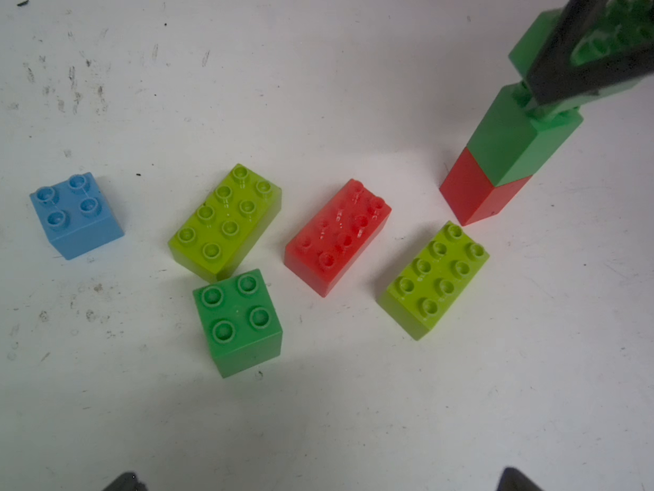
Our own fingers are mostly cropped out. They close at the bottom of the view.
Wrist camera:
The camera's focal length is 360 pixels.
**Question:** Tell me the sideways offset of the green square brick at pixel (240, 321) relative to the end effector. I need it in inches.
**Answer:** 1.4 in to the left

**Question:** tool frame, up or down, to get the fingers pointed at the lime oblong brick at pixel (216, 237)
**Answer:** up

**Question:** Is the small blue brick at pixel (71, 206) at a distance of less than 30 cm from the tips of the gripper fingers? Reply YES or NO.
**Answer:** YES

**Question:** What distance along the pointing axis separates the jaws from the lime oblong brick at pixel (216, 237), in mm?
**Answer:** 121 mm

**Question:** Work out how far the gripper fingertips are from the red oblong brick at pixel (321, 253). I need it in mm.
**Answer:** 122 mm

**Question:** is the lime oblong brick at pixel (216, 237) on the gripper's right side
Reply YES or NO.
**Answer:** NO

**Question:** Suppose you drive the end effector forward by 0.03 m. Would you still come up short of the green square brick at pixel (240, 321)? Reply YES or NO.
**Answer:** YES

